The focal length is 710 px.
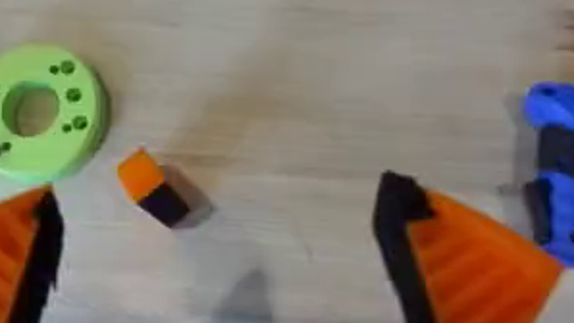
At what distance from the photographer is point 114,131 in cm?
44.0

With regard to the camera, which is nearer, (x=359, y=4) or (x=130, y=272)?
(x=130, y=272)

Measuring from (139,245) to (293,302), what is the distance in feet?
0.32

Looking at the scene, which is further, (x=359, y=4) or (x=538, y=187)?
(x=359, y=4)

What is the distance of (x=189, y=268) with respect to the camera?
0.42 metres

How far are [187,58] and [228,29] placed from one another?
0.105ft

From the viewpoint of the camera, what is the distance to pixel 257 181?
0.43 metres

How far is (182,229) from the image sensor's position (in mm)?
422

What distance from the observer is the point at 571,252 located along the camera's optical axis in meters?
0.38

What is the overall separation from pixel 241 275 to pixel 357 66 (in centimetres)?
14.8

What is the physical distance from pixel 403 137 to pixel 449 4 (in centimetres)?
9.1

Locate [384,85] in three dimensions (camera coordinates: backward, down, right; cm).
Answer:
(-44.3, -4.6, 5.8)

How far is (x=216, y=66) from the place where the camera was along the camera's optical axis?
0.45 m

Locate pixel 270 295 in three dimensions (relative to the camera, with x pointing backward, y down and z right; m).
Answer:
(-0.410, 0.078, -0.010)

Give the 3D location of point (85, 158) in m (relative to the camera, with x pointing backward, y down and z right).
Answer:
(-0.429, -0.002, -0.126)

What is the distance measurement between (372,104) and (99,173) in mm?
174

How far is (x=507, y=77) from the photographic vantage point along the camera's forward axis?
0.44 m

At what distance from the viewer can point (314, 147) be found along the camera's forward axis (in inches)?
17.07

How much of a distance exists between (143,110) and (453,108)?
0.19 metres

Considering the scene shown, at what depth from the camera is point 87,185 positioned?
43.1 centimetres
